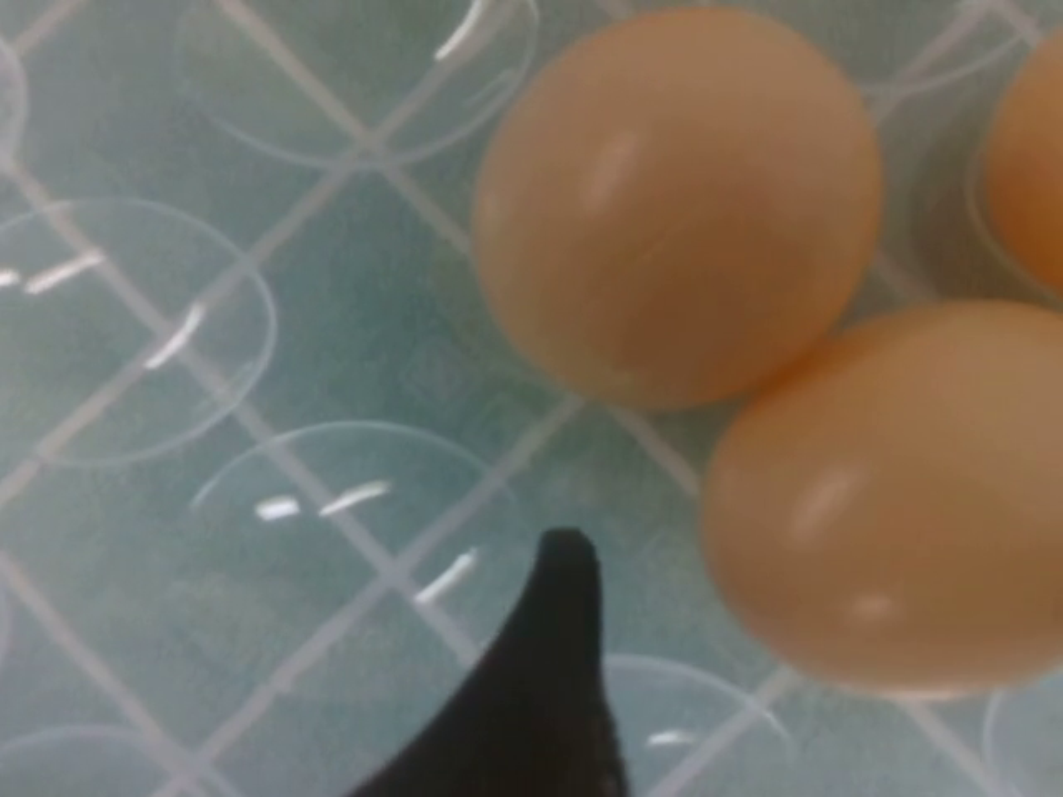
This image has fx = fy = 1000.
| the smooth tan-orange egg near column 681, row 186_width | 4.5 cm |
| the smooth tan-orange egg near column 681, row 186 distance to camera | 10.1 cm |
